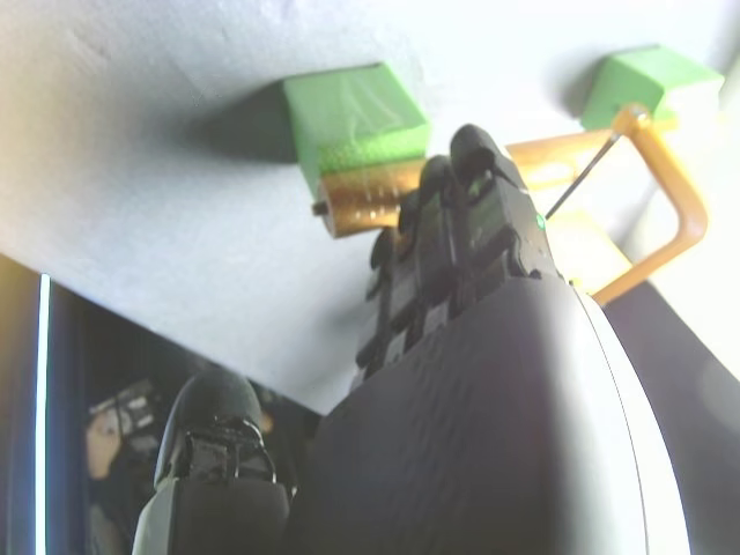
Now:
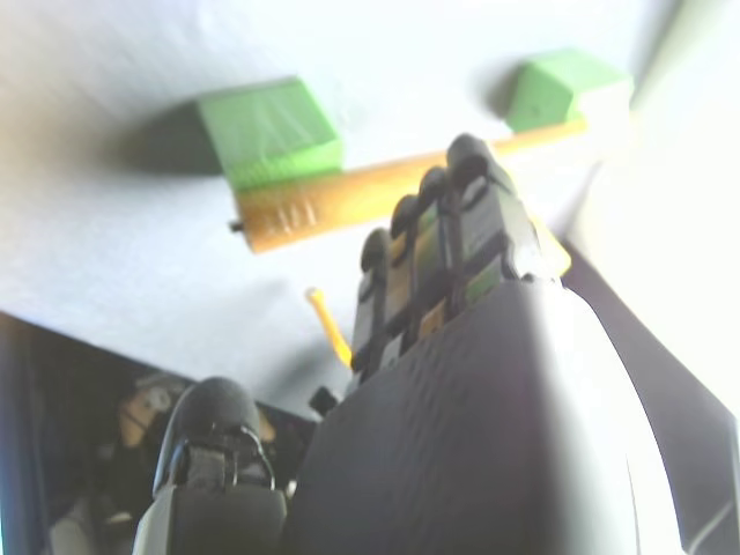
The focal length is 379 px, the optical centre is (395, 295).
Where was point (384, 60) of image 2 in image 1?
[468, 49]
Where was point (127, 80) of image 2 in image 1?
[220, 58]
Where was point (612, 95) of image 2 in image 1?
[702, 92]
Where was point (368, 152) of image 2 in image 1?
[439, 146]
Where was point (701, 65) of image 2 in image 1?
out of view
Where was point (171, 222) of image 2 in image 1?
[242, 210]
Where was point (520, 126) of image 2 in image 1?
[596, 125]
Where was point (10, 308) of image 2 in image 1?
[81, 288]
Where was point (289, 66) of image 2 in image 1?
[376, 51]
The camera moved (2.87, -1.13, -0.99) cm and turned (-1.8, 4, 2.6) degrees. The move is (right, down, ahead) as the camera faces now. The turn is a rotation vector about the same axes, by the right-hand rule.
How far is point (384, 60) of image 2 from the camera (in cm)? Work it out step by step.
Match in image 1: (468, 49)
Lens distortion: small
Corrected for the turn = (468, 49) rotated by (1.8, -4, -2.6) degrees = (431, 32)
Shift in x = 431 - 384 = 47 px
Pixels from centre = 431 - 395 = 36 px
Depth = (focal length × move right - pixels from centre × move ahead) / shift = (379 × 2.87 - 36 × (-0.99)) / 47 = (1087.73 - (-35.64)) / 47 = 1123.37 / 47 = 23.9 cm
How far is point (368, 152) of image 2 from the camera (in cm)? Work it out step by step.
Match in image 1: (439, 146)
Lens distortion: small
Corrected for the turn = (439, 146) rotated by (1.8, -4, -2.6) degrees = (406, 132)
Shift in x = 406 - 368 = 38 px
Pixels from centre = 406 - 395 = 11 px
Depth = (focal length × move right - pixels from centre × move ahead) / shift = (379 × 2.87 - 11 × (-0.99)) / 38 = (1087.73 - (-10.89)) / 38 = 1098.62 / 38 = 28.9 cm
